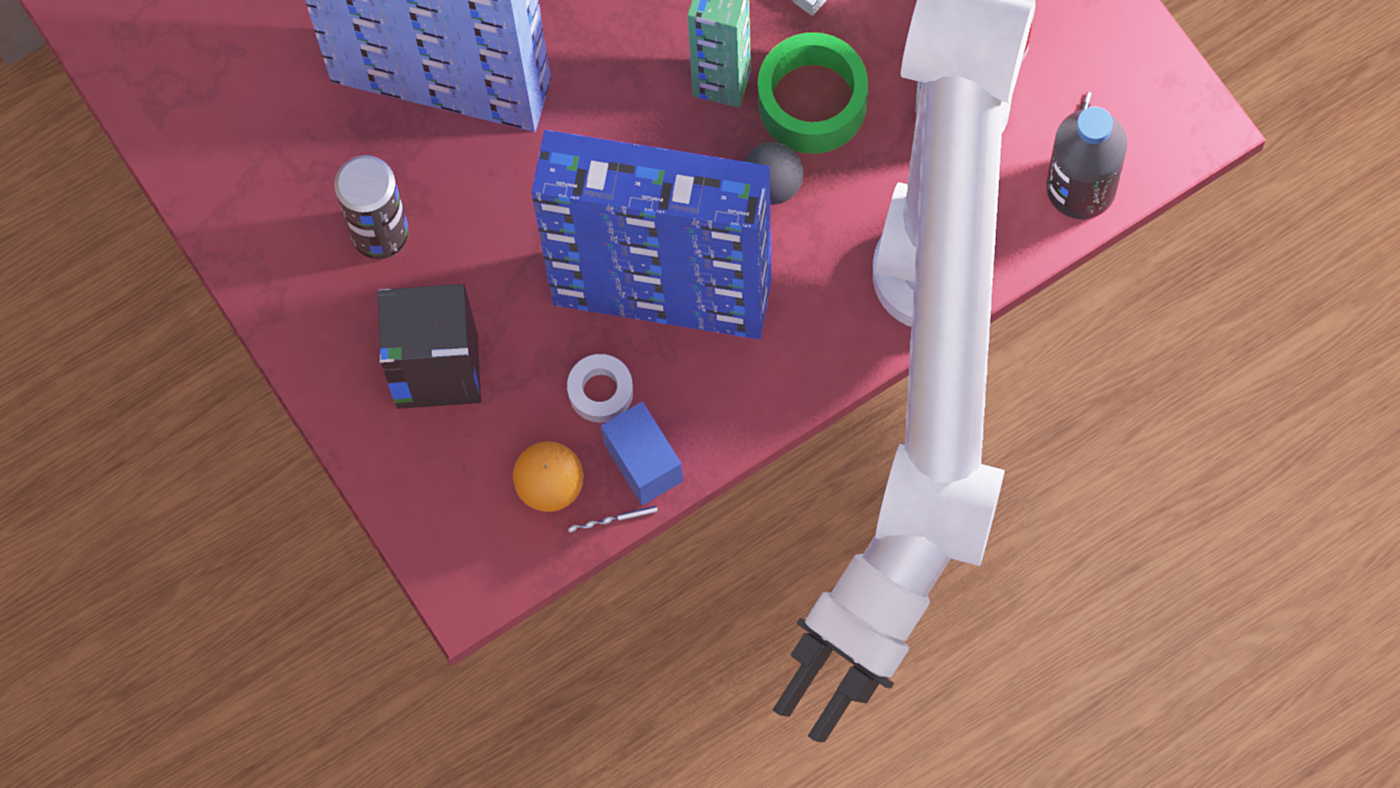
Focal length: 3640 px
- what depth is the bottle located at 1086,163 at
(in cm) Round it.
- about 321 centimetres
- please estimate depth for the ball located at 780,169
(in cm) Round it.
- about 328 centimetres
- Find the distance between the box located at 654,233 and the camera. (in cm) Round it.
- about 307 centimetres
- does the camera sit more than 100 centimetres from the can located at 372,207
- yes
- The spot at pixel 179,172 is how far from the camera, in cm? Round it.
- about 336 centimetres
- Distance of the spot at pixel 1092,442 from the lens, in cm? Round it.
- about 423 centimetres
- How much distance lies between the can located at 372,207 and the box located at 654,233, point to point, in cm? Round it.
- about 28 centimetres
